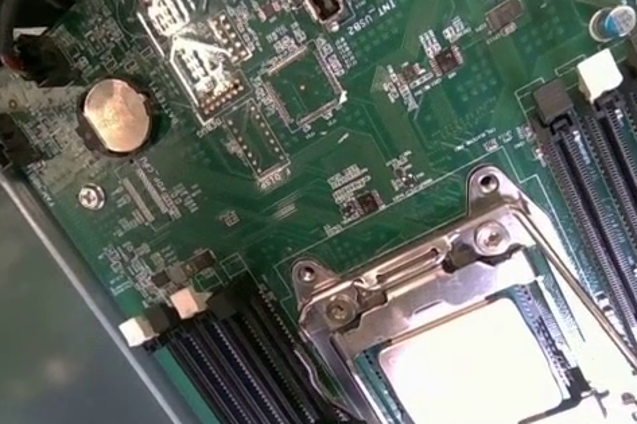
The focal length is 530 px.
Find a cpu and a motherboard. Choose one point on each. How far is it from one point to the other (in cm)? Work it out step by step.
Cpu: pixel (473, 373), depth ≈ 15.2 cm
Motherboard: pixel (314, 202), depth ≈ 15.1 cm
Offset in the image plane ≈ 6.7 cm
Depth offset = 15.2 − 15.1 = 0.1 cm
Straight-line distance = √(offset in the image plane² + depth offset²) = √(6.7² + 0.1²) = 6.7 cm
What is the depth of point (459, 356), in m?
0.151
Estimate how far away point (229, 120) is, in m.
0.147
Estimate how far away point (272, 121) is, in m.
0.145
